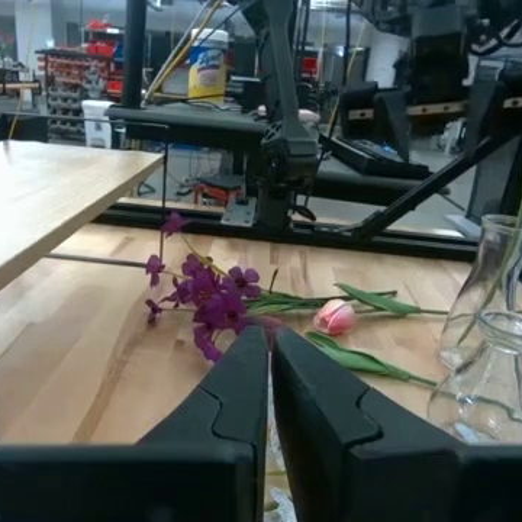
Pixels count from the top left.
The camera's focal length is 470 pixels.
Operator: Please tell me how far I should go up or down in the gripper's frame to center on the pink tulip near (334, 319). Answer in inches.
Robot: down 6.3 in
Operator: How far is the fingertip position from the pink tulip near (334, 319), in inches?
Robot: around 15.0 in
